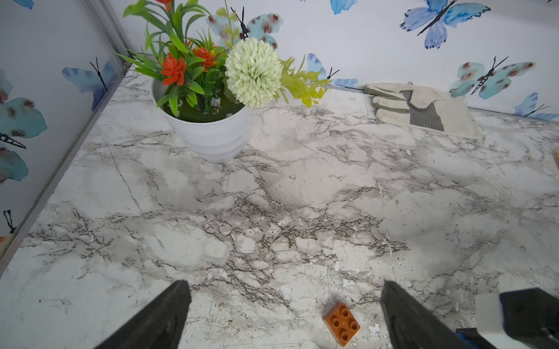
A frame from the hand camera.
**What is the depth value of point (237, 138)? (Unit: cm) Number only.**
28.3

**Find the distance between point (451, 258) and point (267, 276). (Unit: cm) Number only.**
29.3

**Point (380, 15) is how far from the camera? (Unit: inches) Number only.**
14.2

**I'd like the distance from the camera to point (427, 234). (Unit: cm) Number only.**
32.4

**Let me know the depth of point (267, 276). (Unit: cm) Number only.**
27.3

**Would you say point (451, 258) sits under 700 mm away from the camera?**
yes

